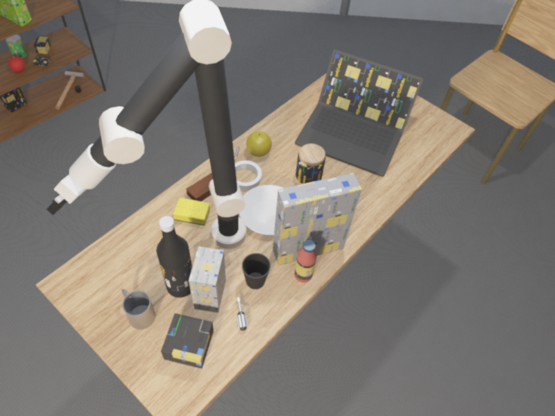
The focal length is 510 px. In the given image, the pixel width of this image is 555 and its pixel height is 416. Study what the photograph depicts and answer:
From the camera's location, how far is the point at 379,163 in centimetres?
161.3

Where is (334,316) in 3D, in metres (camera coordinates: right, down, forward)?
(0.258, 0.490, 2.288)

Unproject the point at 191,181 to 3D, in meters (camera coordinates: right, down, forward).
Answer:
(-0.264, -0.082, 1.549)

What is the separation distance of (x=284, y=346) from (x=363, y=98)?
3.668ft

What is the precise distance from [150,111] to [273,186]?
638mm

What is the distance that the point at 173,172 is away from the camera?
8.924 ft

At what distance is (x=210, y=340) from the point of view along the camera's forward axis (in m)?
1.256

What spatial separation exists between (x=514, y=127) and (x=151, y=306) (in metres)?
1.982

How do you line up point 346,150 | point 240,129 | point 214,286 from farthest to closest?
point 240,129 → point 346,150 → point 214,286

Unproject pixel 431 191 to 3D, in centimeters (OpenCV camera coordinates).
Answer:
(83.0, -9.2, 273.8)

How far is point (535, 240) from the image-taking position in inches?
101.78

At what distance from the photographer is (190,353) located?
1.179 metres

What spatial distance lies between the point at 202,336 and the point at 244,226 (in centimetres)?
34.6

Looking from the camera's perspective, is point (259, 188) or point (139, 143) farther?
point (259, 188)

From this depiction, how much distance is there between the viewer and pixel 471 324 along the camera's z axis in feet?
7.552

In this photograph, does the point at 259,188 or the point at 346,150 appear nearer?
the point at 259,188

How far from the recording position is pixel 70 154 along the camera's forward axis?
275.5cm

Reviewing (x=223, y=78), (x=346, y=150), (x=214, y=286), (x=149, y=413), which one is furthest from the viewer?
(x=149, y=413)

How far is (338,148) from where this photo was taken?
5.393 ft

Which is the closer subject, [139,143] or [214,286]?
[139,143]

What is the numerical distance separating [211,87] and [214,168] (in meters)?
0.251

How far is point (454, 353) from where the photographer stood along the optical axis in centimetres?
221.8

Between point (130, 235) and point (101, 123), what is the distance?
515 millimetres
